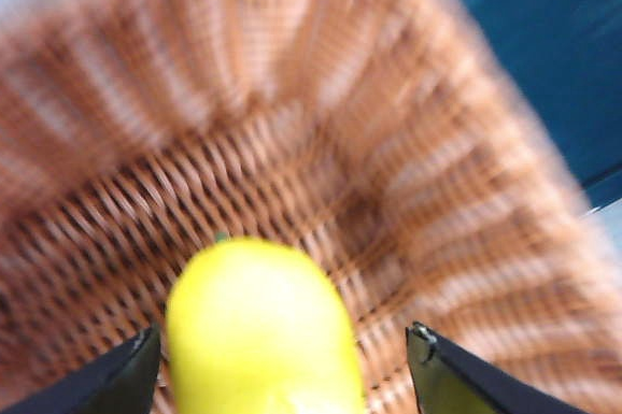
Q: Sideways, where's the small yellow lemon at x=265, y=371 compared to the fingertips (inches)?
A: left by 0.2
